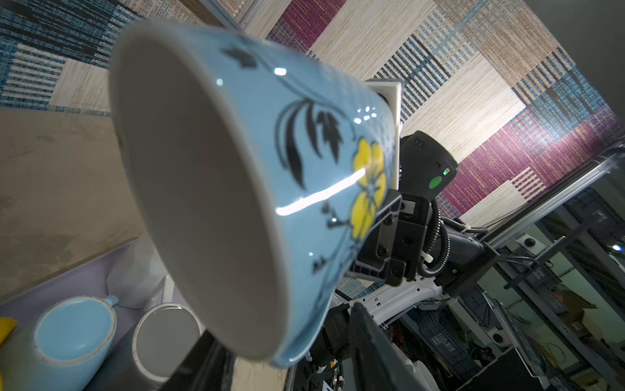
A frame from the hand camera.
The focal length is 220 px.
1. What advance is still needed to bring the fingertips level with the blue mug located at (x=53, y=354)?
4.5 centimetres.
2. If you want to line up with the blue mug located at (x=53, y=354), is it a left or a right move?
Left.
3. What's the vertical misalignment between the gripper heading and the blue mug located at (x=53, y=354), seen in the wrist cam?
Down: 10.9 centimetres.
